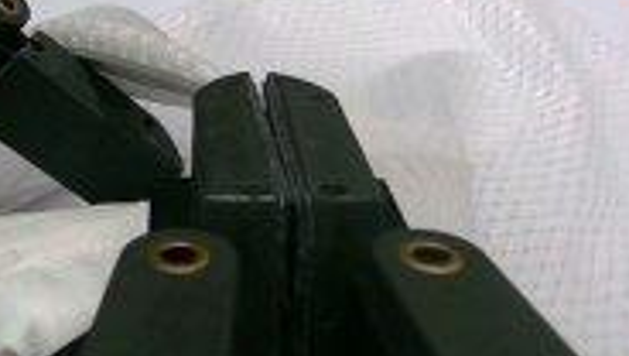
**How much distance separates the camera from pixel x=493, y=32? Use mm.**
I'd estimate 332mm.

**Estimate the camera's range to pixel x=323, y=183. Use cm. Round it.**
Somewhere near 8cm.

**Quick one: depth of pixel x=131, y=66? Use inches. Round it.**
About 6in from the camera.

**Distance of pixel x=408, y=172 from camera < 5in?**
No.

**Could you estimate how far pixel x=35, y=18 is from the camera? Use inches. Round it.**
It's about 11in away.

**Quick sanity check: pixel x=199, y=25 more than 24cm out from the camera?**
Yes.

